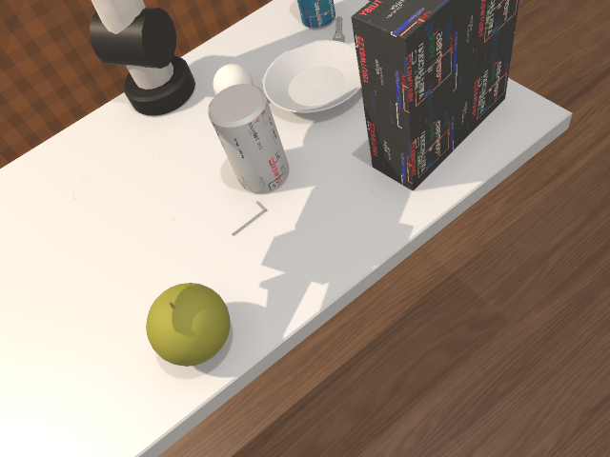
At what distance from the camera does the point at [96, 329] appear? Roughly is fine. 24in
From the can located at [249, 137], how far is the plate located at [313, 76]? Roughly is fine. 9in
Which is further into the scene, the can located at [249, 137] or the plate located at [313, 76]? the plate
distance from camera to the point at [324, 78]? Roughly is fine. 30in
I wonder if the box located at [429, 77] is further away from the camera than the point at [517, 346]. no
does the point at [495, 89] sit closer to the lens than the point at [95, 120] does yes
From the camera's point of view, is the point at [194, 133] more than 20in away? yes
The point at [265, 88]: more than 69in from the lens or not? no
